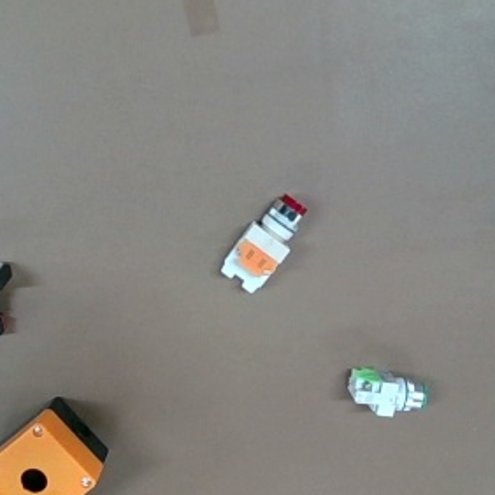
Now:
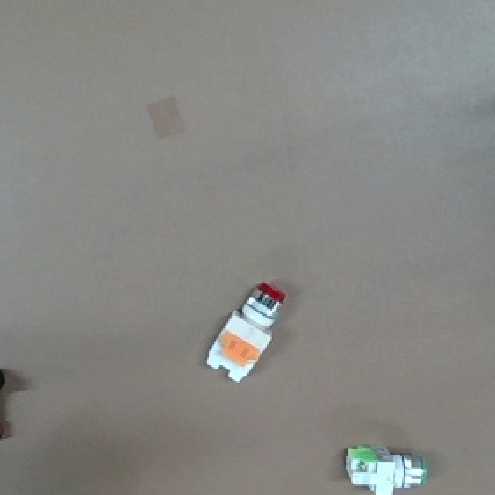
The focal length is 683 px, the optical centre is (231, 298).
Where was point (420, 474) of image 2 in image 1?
[421, 399]
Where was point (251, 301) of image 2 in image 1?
[273, 211]
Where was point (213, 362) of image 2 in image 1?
[228, 271]
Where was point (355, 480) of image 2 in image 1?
[358, 398]
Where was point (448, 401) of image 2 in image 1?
[454, 329]
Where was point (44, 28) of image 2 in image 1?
out of view
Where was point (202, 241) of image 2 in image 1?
[228, 147]
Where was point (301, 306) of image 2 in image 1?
[321, 221]
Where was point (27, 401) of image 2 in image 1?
[33, 297]
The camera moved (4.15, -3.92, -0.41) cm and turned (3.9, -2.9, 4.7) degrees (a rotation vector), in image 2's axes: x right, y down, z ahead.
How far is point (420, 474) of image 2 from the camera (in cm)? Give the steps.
In image 1: (421, 399)
Lens distortion: small
With the camera's turn undone = (421, 399) rotated by (-3.9, 2.9, -4.7) degrees = (471, 431)
Parallax in x = 471 - 420 = 51 px
Pixels from centre = 471 - 231 = 240 px
Depth = (focal length × move right - pixels from centre × move ahead) / parallax = (683 × 4.15 - 240 × (-0.41)) / 51 = (2834.45 - (-98.4)) / 51 = 2932.85 / 51 = 57.5 cm
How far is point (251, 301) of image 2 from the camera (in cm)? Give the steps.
In image 1: (273, 211)
Lens distortion: small
With the camera's turn undone = (273, 211) rotated by (-3.9, 2.9, -4.7) degrees = (302, 253)
Parallax in x = 302 - 251 = 51 px
Pixels from centre = 302 - 231 = 71 px
Depth = (focal length × move right - pixels from centre × move ahead) / parallax = (683 × 4.15 - 71 × (-0.41)) / 51 = (2834.45 - (-29.11)) / 51 = 2863.56 / 51 = 56.1 cm
